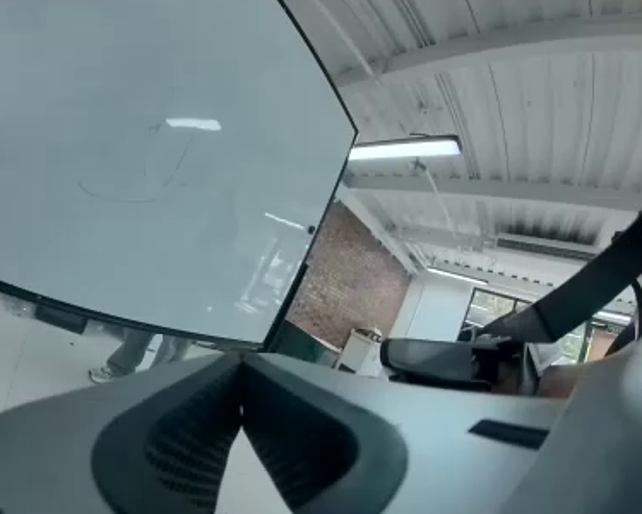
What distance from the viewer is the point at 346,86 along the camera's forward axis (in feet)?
7.027

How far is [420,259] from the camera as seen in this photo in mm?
5626

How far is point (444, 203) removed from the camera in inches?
146.38

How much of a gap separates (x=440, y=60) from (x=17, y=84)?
2259 mm

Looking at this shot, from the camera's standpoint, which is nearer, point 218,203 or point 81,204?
point 81,204

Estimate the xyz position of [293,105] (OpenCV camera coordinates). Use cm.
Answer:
(-6.0, -44.7, 69.0)

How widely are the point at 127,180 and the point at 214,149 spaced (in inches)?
8.49

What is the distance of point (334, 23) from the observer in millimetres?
1473

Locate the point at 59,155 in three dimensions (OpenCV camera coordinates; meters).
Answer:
(-0.405, -0.156, 0.248)

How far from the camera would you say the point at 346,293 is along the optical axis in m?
4.697

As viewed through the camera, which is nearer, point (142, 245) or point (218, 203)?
point (142, 245)

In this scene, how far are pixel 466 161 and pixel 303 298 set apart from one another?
2818mm

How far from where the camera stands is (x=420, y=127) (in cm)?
261.9

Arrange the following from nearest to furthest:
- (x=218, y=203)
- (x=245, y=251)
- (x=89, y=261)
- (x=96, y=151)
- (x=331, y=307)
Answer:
1. (x=96, y=151)
2. (x=89, y=261)
3. (x=218, y=203)
4. (x=245, y=251)
5. (x=331, y=307)

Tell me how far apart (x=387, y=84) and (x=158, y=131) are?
7.237 feet

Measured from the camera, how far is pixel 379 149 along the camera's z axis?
8.376 feet

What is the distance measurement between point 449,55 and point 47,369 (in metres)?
3.531

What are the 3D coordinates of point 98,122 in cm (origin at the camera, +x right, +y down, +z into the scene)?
(-36.1, -22.5, 28.6)

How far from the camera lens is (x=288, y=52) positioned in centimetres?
61.0

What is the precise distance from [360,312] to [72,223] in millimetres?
5067

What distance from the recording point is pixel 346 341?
505.0 centimetres

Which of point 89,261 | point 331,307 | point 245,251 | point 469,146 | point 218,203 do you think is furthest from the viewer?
point 331,307
